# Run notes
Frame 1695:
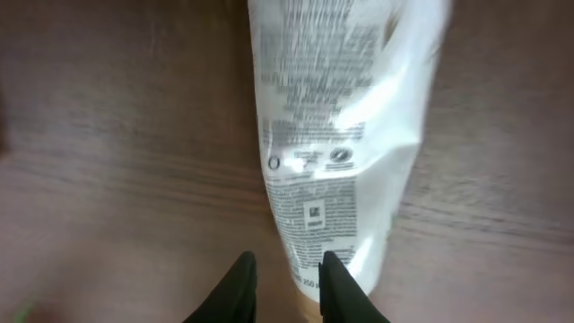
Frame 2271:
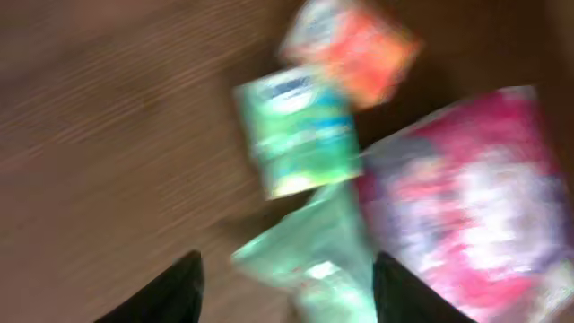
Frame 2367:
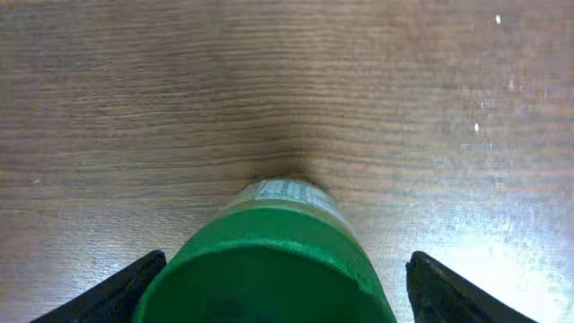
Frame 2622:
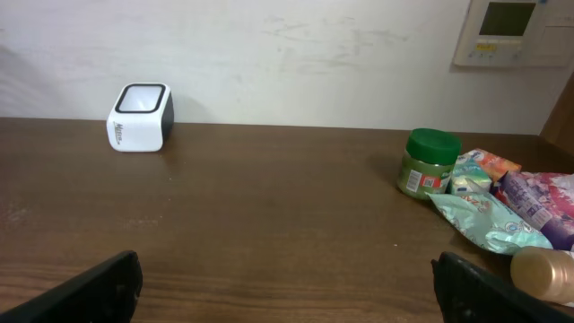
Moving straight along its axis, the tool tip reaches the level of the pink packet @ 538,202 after 0.210 m.
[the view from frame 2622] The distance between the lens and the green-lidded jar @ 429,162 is 0.378 m.
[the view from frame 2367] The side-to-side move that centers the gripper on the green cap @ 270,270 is 0.003 m left.
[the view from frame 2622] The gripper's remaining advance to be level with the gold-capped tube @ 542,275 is 0.123 m.
